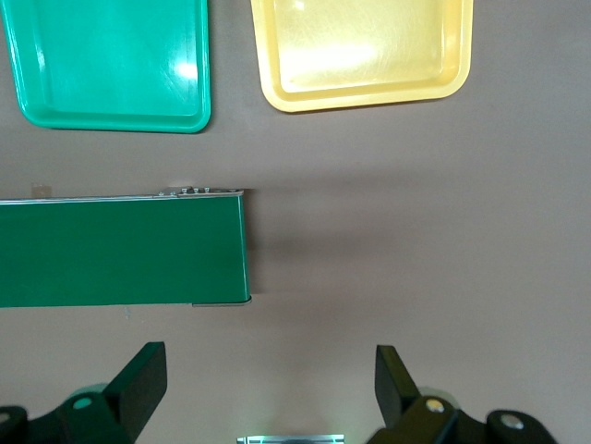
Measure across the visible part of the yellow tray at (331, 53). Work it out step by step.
Real size ≈ 26.5 cm
Edge pixels: (258, 55), (469, 55)
Apparent size = 469 - 258 = 211 px
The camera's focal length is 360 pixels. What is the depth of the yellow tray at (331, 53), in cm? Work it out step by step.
Distance from the camera = focal length · real size / apparent size = 360 · 26.5 / 211 = 45.2 cm
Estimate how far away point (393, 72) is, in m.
0.47
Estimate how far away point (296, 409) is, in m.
0.63
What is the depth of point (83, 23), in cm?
45.7
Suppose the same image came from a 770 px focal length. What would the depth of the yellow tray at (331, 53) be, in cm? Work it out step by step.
Distance from the camera = focal length · real size / apparent size = 770 · 26.5 / 211 = 96.7 cm
